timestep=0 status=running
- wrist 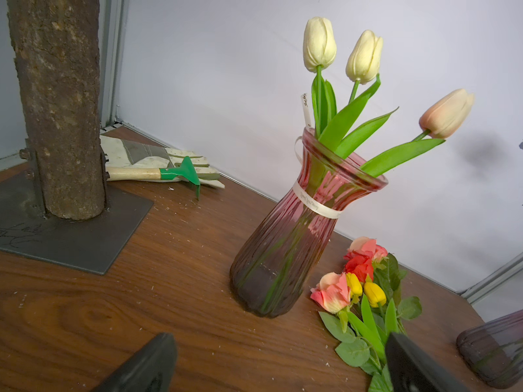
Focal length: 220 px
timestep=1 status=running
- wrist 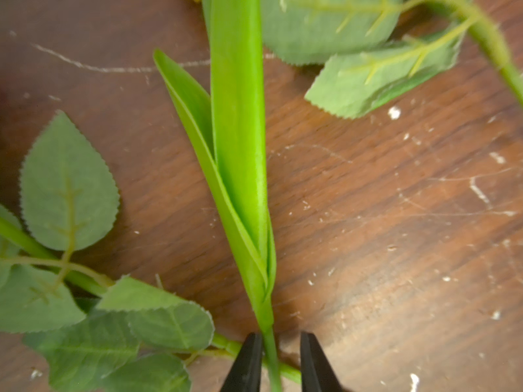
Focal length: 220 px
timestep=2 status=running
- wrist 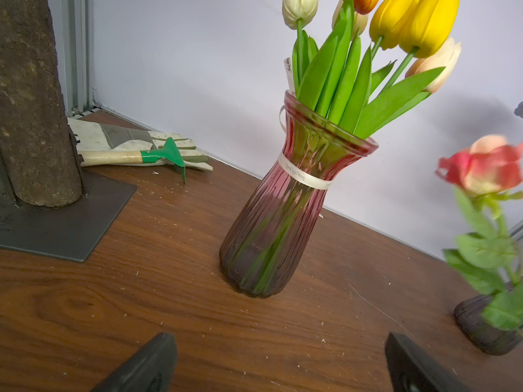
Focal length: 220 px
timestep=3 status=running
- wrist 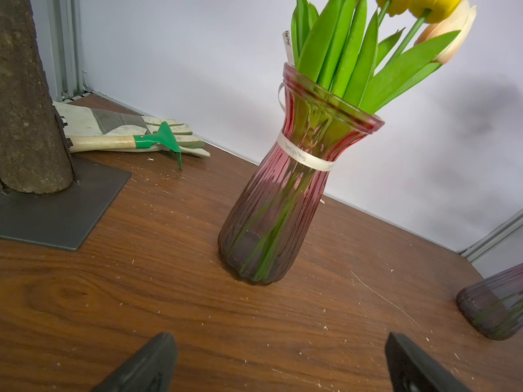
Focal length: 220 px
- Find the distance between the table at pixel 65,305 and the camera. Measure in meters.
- The depth of the table at pixel 65,305 is 0.192 m.
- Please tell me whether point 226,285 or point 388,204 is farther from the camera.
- Between point 388,204 and point 226,285, the one that lies farther from the camera is point 388,204.
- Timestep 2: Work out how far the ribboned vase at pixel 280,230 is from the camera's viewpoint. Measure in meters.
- The camera sees the ribboned vase at pixel 280,230 at a depth of 0.238 m.
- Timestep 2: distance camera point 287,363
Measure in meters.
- Point 287,363 appears at a camera distance of 0.232 m.
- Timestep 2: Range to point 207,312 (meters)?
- Along the camera's viewing axis, point 207,312 is 0.243 m out.
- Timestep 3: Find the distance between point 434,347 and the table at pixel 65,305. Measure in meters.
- The Euclidean distance from point 434,347 to the table at pixel 65,305 measures 0.481 m.
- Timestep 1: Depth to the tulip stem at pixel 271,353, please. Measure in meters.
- The photo places the tulip stem at pixel 271,353 at a depth of 0.093 m.
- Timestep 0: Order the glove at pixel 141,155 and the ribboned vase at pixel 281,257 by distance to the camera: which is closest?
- Between the glove at pixel 141,155 and the ribboned vase at pixel 281,257, the one closer to the camera is the ribboned vase.
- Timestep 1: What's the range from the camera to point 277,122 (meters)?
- Relative to the camera, point 277,122 sits at a depth of 0.098 m.
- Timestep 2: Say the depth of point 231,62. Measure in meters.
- Point 231,62 sits 0.479 m from the camera.
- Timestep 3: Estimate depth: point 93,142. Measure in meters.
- The camera is separated from point 93,142 by 0.333 m.
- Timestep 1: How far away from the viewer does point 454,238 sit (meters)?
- Looking through the camera, point 454,238 is about 0.095 m away.
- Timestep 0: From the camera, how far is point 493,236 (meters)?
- Point 493,236 is at a depth of 0.587 m.
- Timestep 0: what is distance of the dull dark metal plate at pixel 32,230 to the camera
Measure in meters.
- From the lens, the dull dark metal plate at pixel 32,230 is about 0.251 m away.
